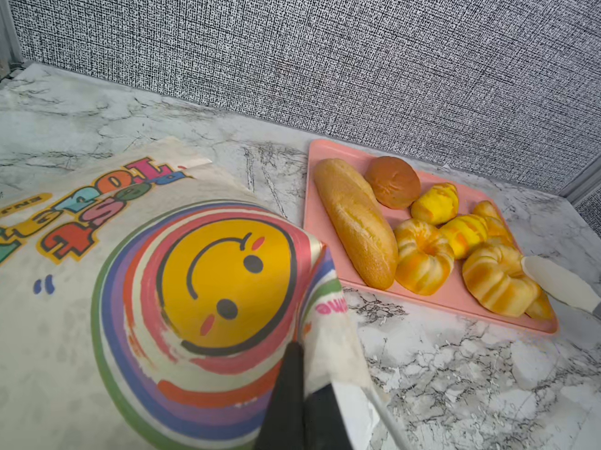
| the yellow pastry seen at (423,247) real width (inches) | 2.8 |
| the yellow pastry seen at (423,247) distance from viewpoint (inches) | 16.6 |
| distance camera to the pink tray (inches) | 16.3 |
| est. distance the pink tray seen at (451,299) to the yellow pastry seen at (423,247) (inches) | 2.8 |
